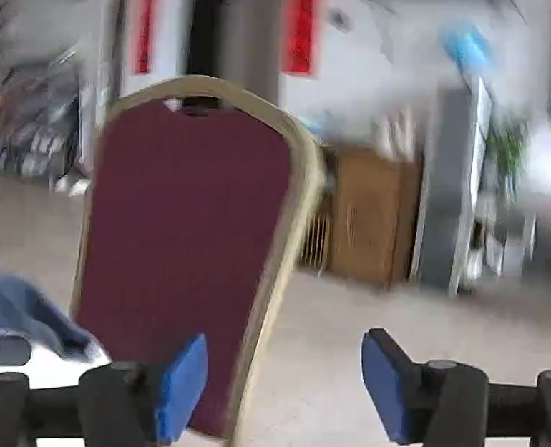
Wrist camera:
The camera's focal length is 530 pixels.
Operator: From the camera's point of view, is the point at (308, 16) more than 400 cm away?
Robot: No
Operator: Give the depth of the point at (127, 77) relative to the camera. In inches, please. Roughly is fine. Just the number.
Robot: 143
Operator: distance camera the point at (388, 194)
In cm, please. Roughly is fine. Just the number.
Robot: 225
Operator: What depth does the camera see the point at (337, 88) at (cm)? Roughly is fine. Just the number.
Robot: 267
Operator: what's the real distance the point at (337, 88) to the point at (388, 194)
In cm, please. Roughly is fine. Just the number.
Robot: 73
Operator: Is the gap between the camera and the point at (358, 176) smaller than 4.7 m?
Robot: Yes
